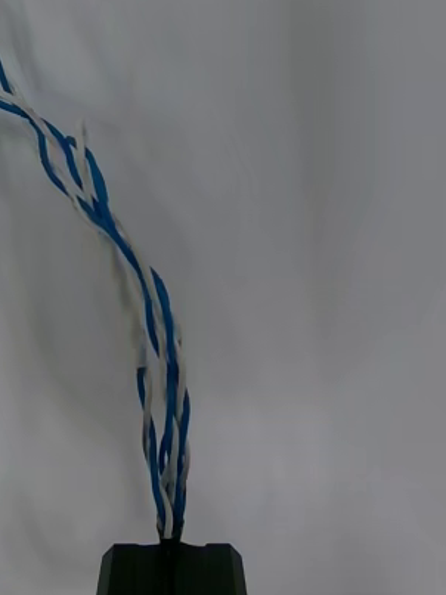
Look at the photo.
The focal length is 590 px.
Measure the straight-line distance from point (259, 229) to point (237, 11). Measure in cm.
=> It's about 3.7 cm.
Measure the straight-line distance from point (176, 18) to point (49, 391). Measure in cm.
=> It's about 7.5 cm.
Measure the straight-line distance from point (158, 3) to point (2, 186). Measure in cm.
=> It's about 4.2 cm.
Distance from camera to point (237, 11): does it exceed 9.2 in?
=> Nope.
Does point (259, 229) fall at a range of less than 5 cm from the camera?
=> Nope.
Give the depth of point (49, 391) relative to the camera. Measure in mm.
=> 118 mm or so.
